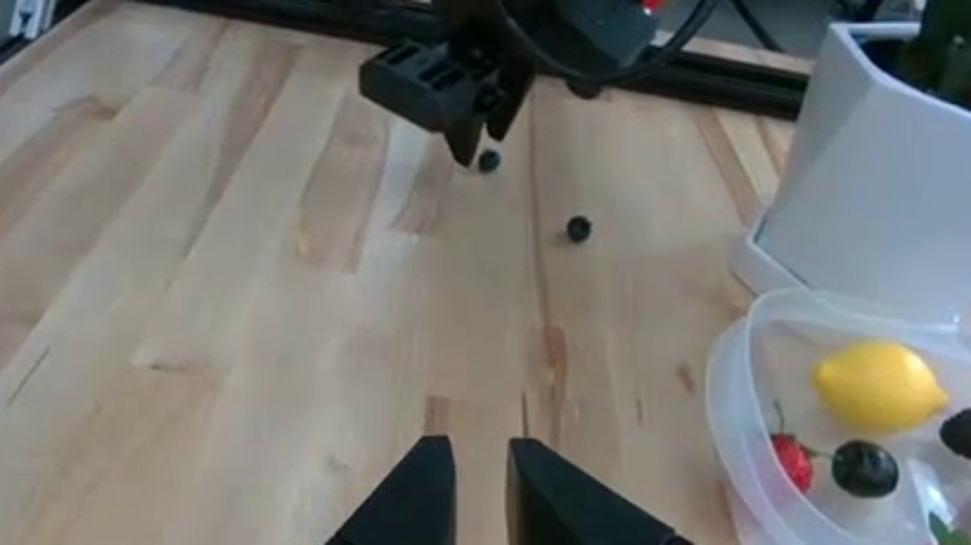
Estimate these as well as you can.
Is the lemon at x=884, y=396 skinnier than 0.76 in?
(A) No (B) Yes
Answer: A
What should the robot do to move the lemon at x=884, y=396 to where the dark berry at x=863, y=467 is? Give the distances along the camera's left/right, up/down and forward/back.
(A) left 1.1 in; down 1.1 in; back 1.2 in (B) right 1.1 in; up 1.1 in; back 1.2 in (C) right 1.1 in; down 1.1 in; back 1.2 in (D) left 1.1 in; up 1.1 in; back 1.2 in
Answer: A
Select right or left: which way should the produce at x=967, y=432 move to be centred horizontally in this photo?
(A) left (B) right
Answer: A
